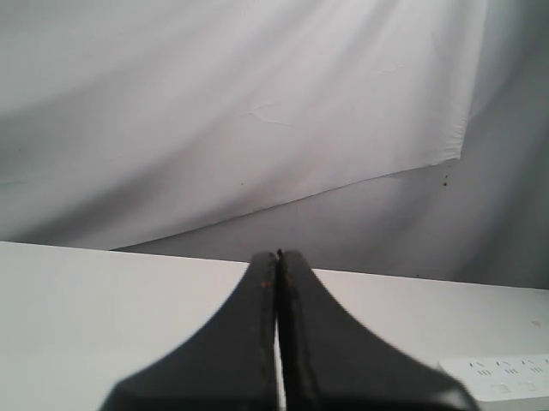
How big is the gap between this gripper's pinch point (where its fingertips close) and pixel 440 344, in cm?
55.4

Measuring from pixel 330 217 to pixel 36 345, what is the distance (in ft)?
2.413

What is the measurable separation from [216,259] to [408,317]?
0.496m

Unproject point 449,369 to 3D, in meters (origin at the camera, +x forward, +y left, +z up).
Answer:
(0.490, -0.203, -0.210)

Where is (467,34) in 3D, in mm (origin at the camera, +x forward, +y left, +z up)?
(984, -447, 351)

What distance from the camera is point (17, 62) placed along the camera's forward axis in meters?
0.721

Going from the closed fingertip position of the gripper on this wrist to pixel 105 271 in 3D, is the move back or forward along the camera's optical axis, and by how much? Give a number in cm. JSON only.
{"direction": "forward", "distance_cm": 48.6}

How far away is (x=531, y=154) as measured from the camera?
114.1 cm

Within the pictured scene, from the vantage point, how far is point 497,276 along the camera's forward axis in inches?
49.16

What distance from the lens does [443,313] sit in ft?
2.242

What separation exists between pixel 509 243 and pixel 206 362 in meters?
1.352

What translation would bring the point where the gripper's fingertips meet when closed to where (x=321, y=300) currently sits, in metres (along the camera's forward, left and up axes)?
(-0.031, -0.008, 0.008)

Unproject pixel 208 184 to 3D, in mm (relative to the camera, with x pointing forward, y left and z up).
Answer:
(929, 142, 4)

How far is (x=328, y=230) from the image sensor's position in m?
1.069

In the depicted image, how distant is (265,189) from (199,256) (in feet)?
0.726

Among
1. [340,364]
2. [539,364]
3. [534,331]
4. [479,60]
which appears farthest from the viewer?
[479,60]

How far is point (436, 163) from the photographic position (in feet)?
3.536

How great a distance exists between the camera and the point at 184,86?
84.0 cm

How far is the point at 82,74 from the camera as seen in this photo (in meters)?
0.763

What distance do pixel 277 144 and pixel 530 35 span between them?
2.196 feet

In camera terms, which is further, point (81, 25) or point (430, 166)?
point (430, 166)

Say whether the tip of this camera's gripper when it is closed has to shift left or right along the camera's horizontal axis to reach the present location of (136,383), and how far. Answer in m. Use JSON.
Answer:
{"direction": "left", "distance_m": 0.020}

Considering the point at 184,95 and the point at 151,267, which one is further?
the point at 184,95

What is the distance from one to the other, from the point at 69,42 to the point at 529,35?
1.018 metres

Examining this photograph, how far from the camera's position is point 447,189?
1112 millimetres

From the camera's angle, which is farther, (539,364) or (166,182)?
(166,182)

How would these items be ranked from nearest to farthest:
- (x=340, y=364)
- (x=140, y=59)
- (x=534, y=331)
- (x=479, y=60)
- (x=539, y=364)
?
(x=340, y=364), (x=539, y=364), (x=534, y=331), (x=140, y=59), (x=479, y=60)
